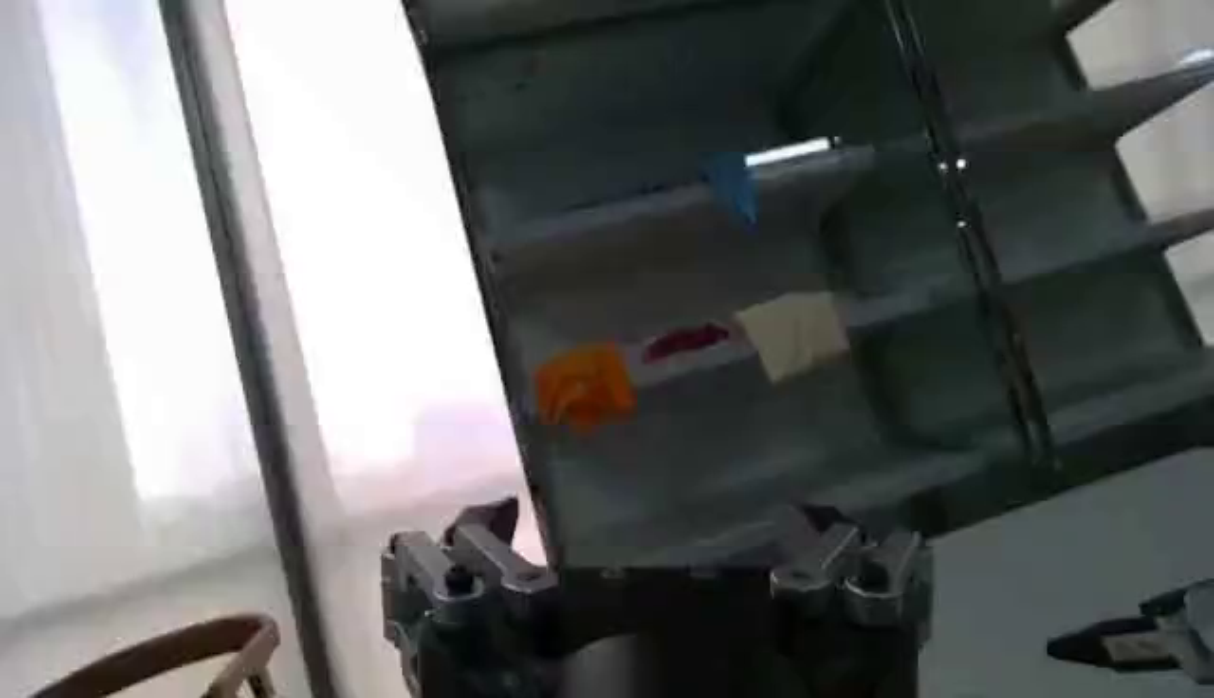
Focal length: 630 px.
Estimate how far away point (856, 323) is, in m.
1.294
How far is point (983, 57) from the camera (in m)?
1.799
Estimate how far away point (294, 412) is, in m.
1.717
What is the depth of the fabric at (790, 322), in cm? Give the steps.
Physical size ~ 14.9 cm
Edges: (780, 298), (809, 366)
Size in the image = sqrt((809 - 780)**2 + (366 - 298)**2) = 74 px
Distance from the camera = focal length * physical size / size in the image = 630 * 14.9 / 74 = 126.9 cm
